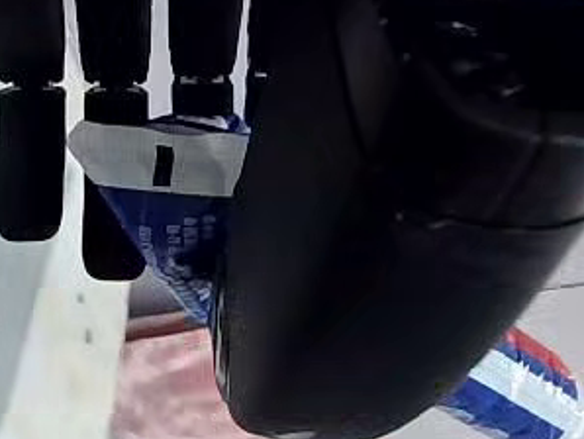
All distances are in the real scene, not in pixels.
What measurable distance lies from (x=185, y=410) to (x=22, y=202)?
0.821m

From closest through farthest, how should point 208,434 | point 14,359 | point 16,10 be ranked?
1. point 16,10
2. point 14,359
3. point 208,434

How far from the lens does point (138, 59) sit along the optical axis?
5.73 inches

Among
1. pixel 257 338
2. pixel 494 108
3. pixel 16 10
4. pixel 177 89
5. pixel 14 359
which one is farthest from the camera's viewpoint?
pixel 14 359

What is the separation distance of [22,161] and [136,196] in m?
0.029

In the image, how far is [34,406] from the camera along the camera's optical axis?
0.376 meters

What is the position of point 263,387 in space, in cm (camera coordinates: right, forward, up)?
(-0.4, 8.0, -2.1)

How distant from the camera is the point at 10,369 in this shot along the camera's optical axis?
368mm

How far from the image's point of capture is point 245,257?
7.3 centimetres

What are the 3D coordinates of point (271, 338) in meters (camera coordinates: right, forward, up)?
(-0.003, 0.073, -0.014)

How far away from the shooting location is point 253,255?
0.232 feet

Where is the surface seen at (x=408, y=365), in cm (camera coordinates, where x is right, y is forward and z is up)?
(1.2, 6.9, -1.5)

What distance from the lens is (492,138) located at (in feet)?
0.144

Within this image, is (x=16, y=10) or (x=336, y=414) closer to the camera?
(x=336, y=414)

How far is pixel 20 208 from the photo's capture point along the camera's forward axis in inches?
5.27

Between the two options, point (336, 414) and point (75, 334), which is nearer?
point (336, 414)

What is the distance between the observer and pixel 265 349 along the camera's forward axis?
75 mm

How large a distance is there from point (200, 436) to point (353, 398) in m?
0.930

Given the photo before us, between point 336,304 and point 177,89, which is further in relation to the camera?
point 177,89

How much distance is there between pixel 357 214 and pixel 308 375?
0.029m

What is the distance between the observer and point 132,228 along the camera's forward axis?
0.415 ft

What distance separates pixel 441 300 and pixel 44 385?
39.4 cm

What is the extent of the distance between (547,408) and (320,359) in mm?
108
